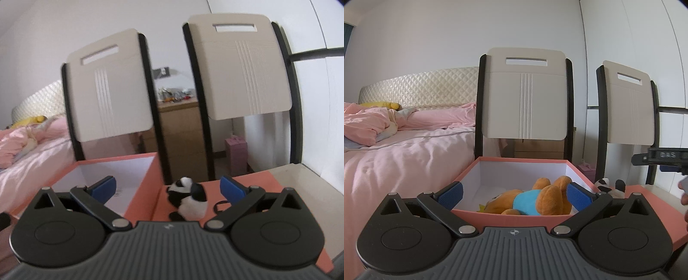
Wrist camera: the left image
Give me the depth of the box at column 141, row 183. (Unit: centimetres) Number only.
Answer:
30.3
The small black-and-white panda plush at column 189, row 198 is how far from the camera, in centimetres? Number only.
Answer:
28.1
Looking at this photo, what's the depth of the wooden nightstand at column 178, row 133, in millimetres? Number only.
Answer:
952
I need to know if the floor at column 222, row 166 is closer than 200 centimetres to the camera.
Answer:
yes
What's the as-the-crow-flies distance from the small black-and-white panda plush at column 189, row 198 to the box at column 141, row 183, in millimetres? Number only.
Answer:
95
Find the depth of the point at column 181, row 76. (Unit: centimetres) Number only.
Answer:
124.8
